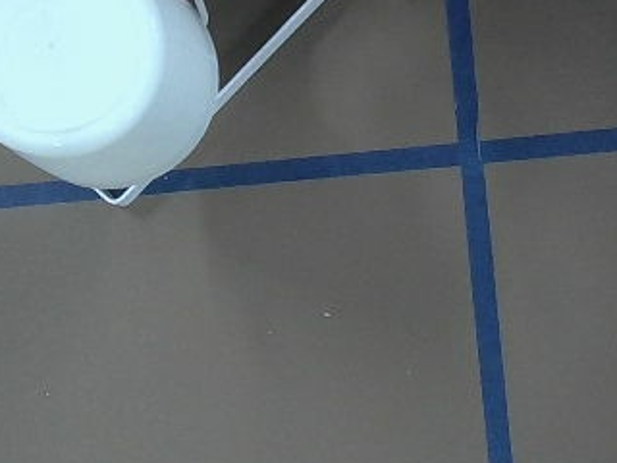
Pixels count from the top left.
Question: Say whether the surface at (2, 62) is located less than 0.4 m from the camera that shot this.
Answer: yes

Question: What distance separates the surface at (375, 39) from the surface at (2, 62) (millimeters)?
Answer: 195 mm

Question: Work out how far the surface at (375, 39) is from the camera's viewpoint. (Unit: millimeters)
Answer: 390 mm

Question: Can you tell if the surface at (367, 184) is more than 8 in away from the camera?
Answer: yes

